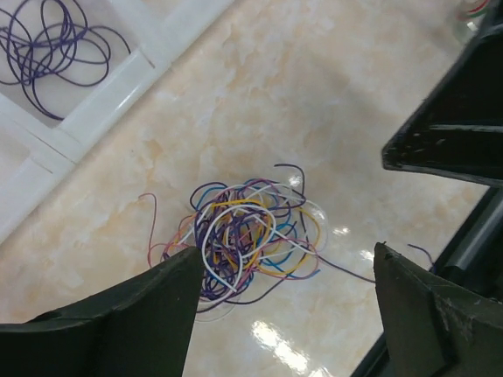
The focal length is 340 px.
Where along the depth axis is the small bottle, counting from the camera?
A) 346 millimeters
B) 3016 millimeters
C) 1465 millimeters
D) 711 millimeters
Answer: A
